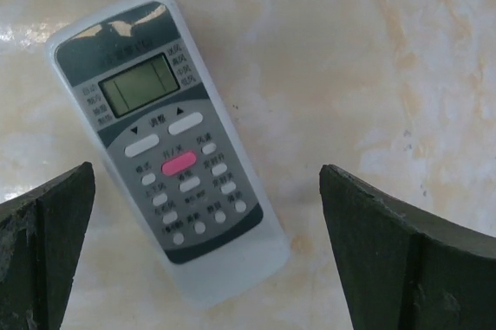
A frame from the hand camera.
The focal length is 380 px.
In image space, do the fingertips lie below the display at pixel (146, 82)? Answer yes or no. Yes
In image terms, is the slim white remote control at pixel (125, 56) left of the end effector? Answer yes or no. Yes
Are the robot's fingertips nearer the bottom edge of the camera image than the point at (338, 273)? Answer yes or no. No
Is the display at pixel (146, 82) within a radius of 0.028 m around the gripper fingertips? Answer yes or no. No
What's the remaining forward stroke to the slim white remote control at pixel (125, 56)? 29 mm
